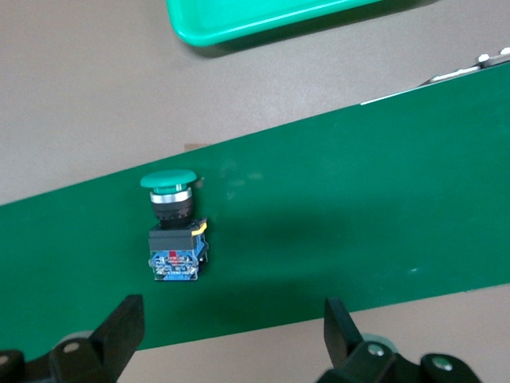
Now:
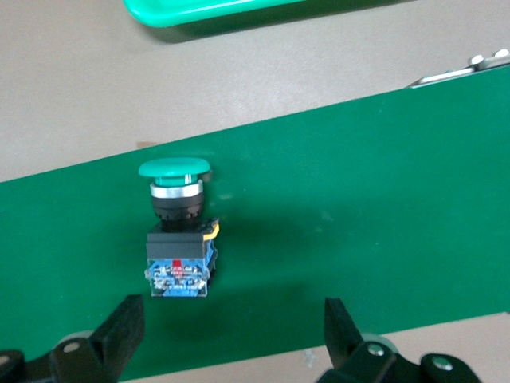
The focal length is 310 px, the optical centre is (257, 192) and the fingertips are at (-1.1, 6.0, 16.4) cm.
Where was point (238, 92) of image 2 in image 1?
[270, 97]
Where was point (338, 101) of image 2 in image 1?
[358, 101]
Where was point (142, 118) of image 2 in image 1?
[188, 123]
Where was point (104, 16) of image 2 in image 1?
[156, 38]
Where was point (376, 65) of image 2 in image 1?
[394, 66]
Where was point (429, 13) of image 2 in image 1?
[442, 15]
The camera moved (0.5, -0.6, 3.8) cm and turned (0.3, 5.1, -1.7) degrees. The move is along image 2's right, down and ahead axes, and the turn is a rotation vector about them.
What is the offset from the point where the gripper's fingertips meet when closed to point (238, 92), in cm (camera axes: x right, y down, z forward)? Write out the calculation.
Same point in image 1: (270, 97)
Lens distortion: small
With the camera's turn undone = (270, 97) rotated by (-0.3, -5.1, 1.7) degrees = (245, 99)
Disparity in x = 245 - 238 = 7 px, too small to triangulate
Estimated depth ≈ 25.4 cm
Right of the camera = (x - centre x) · depth / focal length = (238 - 257) · 25.4 / 310 = -1.6 cm
Down from the camera = (y - centre y) · depth / focal length = (92 - 192) · 25.4 / 310 = -8.2 cm
From the fingertips = (right, down, depth) - fingertips = (-1.6, -8.2, 25.4) - (-1.1, 6.0, 16.4) = (-0.5, -14.2, 9.0) cm
Would closing now pinch that exact spot? no
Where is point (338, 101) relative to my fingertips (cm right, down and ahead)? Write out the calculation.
Same point in image 1: (358, 101)
Lens distortion: small
With the camera's turn undone = (358, 101) rotated by (-0.3, -5.1, 1.7) degrees = (331, 108)
Disparity in x = 331 - 338 = -7 px, too small to triangulate
Estimated depth ≈ 25.1 cm
Right of the camera = (x - centre x) · depth / focal length = (338 - 257) · 25.1 / 310 = 6.6 cm
Down from the camera = (y - centre y) · depth / focal length = (101 - 192) · 25.1 / 310 = -7.4 cm
From the fingertips = (right, down, depth) - fingertips = (6.6, -7.4, 25.1) - (-1.1, 6.0, 16.4) = (7.7, -13.4, 8.7) cm
Would closing now pinch that exact spot? no
